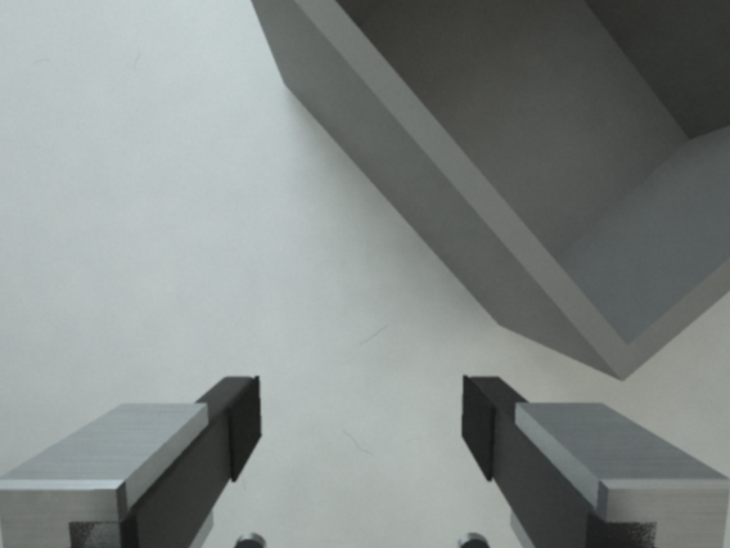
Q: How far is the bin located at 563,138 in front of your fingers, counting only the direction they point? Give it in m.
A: 0.062 m along the approach axis.
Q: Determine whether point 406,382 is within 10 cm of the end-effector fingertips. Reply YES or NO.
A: YES.
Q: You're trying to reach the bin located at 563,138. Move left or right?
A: Right, no doubt.
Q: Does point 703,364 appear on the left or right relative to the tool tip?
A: The answer is right.
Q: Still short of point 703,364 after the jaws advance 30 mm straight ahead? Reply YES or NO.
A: YES.
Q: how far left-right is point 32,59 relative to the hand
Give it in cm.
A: About 16.4 cm to the left, I think.
